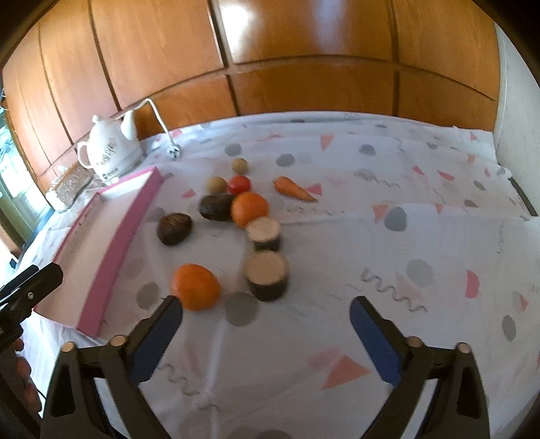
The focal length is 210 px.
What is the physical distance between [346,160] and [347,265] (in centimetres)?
19.1

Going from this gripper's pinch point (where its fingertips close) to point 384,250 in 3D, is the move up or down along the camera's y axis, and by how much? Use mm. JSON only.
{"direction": "up", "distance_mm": 22}

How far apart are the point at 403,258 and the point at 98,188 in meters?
0.69

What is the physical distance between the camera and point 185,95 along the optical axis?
417 mm

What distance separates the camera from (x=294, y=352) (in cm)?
13.2

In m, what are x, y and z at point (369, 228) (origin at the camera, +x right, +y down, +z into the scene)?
(0.109, -0.007, 0.197)

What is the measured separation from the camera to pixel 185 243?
22.5cm

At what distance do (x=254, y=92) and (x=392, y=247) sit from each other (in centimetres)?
43.6

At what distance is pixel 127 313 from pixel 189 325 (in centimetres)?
8.0

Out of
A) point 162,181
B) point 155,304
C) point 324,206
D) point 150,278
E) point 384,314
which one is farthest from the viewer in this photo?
point 162,181

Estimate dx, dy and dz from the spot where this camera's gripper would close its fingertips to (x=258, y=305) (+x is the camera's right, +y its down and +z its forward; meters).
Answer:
(-0.007, 0.021, 0.034)

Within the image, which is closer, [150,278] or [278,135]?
[150,278]

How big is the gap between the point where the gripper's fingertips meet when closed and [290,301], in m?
0.04

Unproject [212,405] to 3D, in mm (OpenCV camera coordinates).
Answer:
(-37, 123, 109)

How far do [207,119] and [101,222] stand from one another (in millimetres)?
359

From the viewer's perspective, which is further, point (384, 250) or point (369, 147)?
point (369, 147)

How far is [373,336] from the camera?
0.07m

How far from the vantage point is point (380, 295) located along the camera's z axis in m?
0.15

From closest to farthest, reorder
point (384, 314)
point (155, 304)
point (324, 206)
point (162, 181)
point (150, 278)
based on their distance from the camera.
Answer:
point (384, 314), point (155, 304), point (150, 278), point (324, 206), point (162, 181)

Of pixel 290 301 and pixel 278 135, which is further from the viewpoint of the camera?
pixel 278 135

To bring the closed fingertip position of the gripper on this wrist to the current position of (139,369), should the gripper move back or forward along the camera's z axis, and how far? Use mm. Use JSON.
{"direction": "back", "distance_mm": 73}

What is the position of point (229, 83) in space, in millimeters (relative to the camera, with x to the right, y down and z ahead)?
(-83, -358, 391)

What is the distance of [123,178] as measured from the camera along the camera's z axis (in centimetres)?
42.9

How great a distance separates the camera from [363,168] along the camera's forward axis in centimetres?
27.3

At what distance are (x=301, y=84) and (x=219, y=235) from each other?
388 mm

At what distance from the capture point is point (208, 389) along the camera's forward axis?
4.66 inches

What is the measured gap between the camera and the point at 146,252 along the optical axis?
0.732ft
